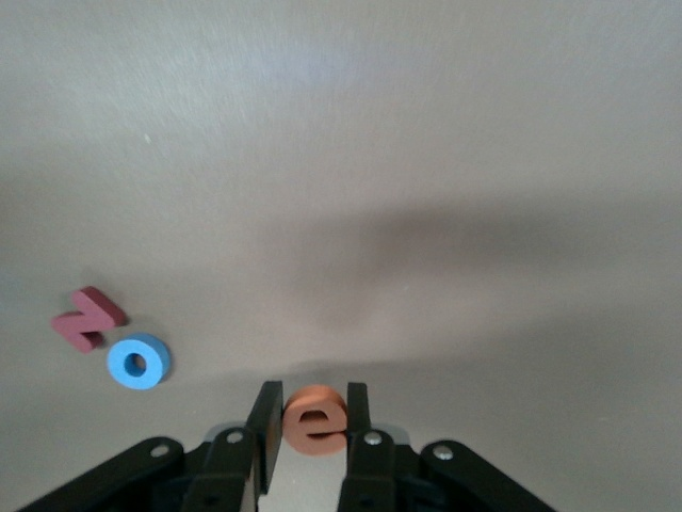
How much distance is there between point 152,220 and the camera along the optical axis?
6.89 inches

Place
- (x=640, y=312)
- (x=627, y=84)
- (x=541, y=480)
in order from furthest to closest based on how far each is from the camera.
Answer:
(x=541, y=480)
(x=640, y=312)
(x=627, y=84)

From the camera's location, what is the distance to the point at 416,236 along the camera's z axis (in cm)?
17.1

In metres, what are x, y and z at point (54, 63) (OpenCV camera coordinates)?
(-0.115, -0.077, 0.162)

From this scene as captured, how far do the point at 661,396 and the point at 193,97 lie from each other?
0.779 ft

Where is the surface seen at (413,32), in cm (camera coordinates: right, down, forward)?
(2.6, -8.4, 15.3)

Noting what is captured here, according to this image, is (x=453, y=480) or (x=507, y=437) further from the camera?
(x=507, y=437)

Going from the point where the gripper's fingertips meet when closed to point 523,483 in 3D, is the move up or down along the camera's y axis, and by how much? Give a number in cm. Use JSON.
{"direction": "down", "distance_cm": 4.9}

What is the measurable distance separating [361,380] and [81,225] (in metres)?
0.141

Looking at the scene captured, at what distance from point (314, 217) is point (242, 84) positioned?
0.193 feet

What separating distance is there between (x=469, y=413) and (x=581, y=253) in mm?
86

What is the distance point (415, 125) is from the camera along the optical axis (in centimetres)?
16.1

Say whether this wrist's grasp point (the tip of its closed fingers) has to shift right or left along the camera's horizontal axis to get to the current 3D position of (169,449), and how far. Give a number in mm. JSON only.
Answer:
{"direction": "left", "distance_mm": 36}

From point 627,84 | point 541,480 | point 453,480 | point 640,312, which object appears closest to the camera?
point 453,480

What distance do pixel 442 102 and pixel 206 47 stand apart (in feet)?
0.307

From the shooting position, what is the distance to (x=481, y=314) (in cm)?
17.7

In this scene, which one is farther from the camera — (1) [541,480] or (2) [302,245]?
(1) [541,480]

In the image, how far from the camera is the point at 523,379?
184 mm

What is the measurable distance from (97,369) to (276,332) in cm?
8.9

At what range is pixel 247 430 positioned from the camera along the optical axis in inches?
4.81

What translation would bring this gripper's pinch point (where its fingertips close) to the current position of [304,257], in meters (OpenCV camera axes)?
(-0.006, -0.060, 0.012)

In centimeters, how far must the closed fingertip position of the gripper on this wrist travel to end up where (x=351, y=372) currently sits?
2.8

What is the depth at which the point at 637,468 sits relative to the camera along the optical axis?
191mm

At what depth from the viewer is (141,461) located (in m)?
0.105

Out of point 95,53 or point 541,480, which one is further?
point 541,480

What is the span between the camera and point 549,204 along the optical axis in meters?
0.165

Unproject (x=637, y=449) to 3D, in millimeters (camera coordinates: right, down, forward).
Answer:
(136, 89, 189)
